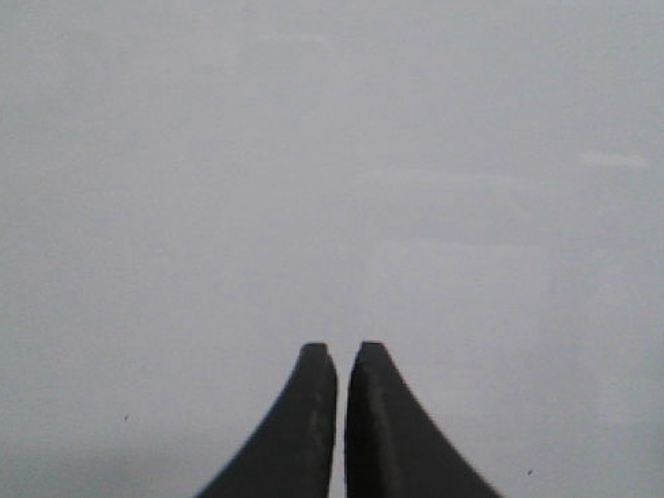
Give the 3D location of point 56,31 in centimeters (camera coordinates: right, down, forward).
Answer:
(-10.5, -8.3, 25.4)

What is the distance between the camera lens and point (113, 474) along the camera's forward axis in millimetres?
295

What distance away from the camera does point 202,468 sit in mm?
296

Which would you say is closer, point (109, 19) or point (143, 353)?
point (109, 19)

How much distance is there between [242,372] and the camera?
11.08 inches

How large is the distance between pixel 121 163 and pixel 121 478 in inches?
5.29

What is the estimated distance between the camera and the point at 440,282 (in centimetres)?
27.6

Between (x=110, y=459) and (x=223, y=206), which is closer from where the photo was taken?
(x=223, y=206)

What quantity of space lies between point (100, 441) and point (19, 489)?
0.04m

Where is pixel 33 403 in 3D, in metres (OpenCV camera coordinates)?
(-0.120, 0.062, 0.280)

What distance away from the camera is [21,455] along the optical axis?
0.29 meters

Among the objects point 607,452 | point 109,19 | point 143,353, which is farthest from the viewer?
point 607,452

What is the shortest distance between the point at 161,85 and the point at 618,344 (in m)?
0.22

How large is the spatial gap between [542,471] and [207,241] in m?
0.18

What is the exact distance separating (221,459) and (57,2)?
19.7 centimetres

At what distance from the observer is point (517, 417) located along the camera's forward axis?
0.30 metres

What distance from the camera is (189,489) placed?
0.988 feet

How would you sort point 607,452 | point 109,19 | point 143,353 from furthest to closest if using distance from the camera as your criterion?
point 607,452 > point 143,353 > point 109,19

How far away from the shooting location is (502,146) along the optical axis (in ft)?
0.86

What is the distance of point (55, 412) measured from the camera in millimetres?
283

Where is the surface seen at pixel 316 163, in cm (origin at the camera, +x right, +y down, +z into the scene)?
(-0.6, -3.3, 26.2)

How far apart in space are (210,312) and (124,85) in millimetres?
95

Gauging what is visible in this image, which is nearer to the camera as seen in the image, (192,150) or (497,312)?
(192,150)
